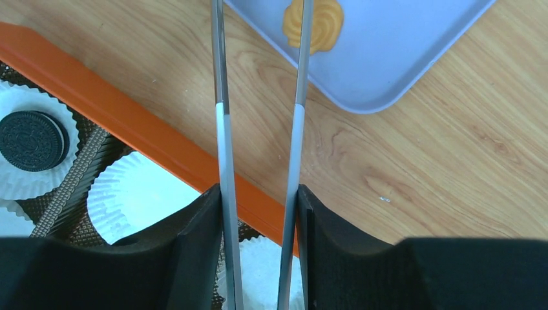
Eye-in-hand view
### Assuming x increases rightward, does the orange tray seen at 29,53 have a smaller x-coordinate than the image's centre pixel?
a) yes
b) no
a)

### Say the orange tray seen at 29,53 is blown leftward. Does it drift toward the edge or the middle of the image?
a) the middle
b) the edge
b)

